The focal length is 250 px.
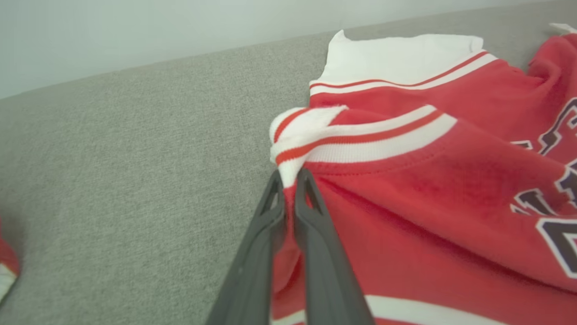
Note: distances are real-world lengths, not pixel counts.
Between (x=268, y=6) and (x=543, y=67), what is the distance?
0.361 metres

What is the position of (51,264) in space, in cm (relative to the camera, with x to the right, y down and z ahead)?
(-13.6, 5.8, 13.4)

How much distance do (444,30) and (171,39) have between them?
1.277 ft

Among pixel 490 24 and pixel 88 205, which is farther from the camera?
pixel 490 24

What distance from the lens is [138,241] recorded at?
0.141m

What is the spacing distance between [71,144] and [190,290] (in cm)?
16.2

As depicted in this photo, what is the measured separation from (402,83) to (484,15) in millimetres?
250

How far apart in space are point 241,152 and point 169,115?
0.080m

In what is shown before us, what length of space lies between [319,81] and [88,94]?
0.228m

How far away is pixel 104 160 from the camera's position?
0.589 ft

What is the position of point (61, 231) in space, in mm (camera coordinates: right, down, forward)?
(-139, 43, 146)

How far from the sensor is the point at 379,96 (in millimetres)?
197

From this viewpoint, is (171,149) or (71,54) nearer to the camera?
(171,149)

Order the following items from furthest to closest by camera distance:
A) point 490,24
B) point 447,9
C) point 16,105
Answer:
point 447,9 > point 490,24 > point 16,105

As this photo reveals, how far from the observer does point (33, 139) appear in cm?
20.1

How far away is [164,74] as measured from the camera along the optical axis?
0.851ft

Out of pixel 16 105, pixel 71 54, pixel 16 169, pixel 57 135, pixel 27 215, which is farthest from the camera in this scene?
pixel 71 54

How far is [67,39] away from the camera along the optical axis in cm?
35.3

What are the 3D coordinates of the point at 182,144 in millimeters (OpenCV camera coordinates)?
(-79, -13, 186)

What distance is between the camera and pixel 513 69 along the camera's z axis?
0.217 meters

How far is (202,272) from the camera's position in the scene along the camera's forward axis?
5.12 inches

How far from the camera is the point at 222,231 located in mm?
143

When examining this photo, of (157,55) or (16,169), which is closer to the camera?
(16,169)
